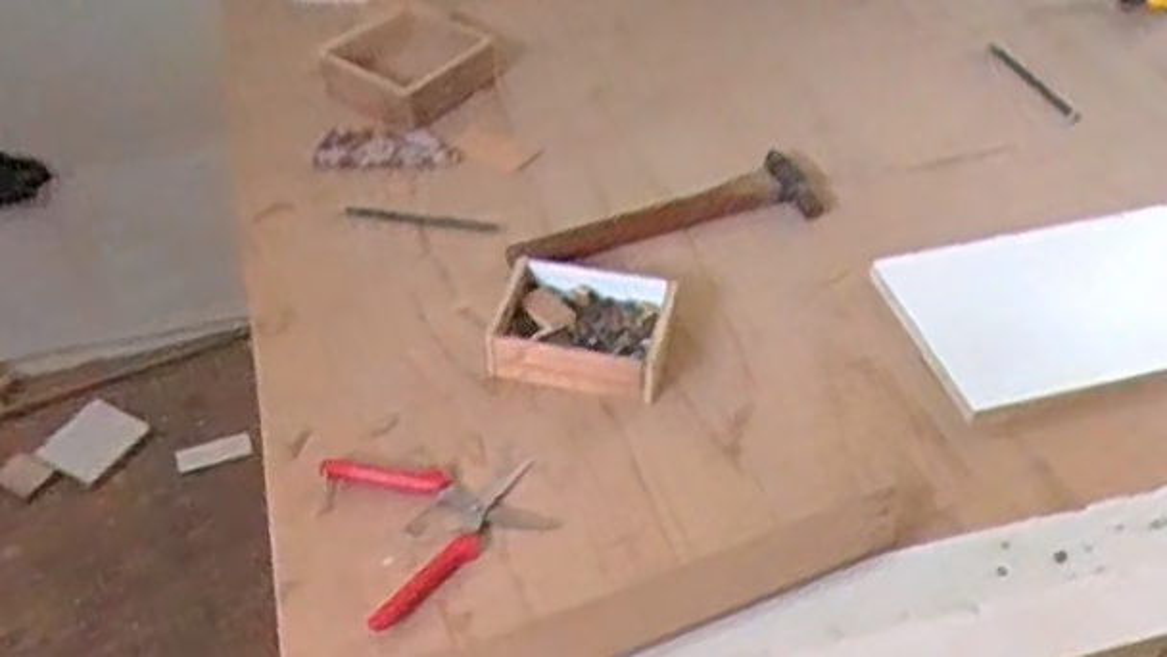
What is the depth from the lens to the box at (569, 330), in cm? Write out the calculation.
Opposite edges: (493, 314), (668, 342)
Actual span across the line of sight ≈ 14.8 cm
Span in the image = √((668 - 493)² + (342 - 314)²) = 177 px
Focal length ≈ 1130 px
Depth = focal length × actual span / span in the image = 1130 × 14.8 / 177 = 94.5 cm
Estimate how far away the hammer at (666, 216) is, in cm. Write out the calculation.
Opposite edges: (506, 248), (829, 192)
Actual span across the line of sight ≈ 30.8 cm
Span in the image = √((829 - 506)² + (248 - 192)²) = 328 px
Depth = focal length × actual span / span in the image = 1130 × 30.8 / 328 = 106.1 cm
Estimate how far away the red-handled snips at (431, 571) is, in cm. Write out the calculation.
Opposite edges: (319, 464), (532, 464)
Actual span across the line of sight ≈ 15.7 cm
Span in the image = 532 - 319 = 213 px
Depth = focal length × actual span / span in the image = 1130 × 15.7 / 213 = 83.3 cm
